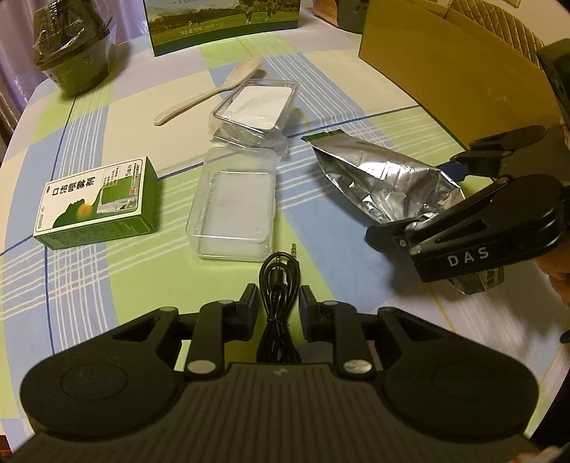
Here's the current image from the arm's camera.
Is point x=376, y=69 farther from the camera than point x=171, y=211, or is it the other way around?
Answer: Point x=376, y=69
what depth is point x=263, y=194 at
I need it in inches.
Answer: 8.4 in
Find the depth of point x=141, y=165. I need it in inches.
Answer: 7.2 in
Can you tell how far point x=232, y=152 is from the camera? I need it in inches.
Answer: 9.2 in
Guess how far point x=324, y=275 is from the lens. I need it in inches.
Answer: 7.1 in
